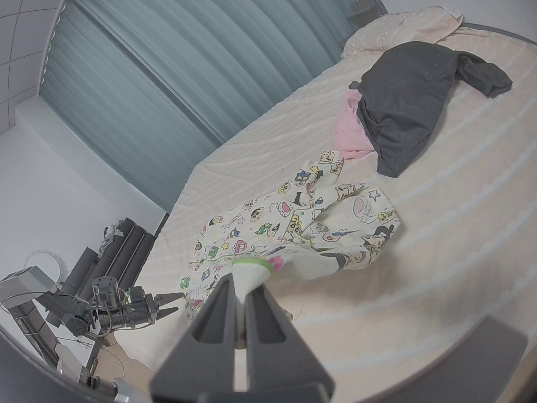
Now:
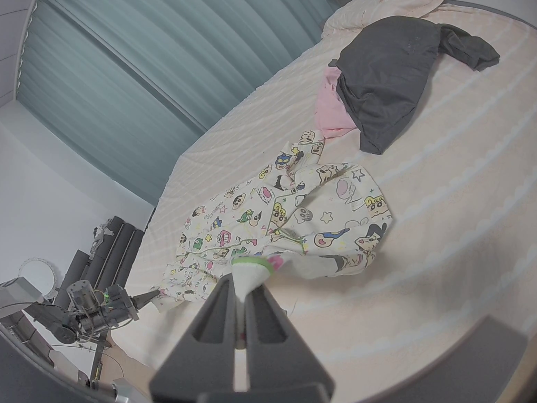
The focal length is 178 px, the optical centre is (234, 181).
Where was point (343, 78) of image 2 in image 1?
[364, 103]
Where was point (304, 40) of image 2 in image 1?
[323, 58]
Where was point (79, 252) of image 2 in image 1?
[88, 249]
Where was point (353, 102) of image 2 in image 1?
[372, 126]
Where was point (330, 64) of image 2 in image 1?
[350, 86]
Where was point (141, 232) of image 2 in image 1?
[151, 236]
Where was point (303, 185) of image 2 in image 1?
[321, 201]
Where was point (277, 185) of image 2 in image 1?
[296, 201]
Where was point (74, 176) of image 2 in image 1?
[90, 175]
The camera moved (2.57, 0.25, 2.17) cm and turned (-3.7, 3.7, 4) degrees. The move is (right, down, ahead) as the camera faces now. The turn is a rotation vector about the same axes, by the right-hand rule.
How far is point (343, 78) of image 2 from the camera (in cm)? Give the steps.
Match in image 1: (364, 103)
Lens distortion: too large to triangulate
Depth by eye ≈ 34.2 cm
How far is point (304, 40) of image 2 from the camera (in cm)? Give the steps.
Match in image 1: (323, 58)
Lens distortion: too large to triangulate
Depth by eye ≈ 110.4 cm
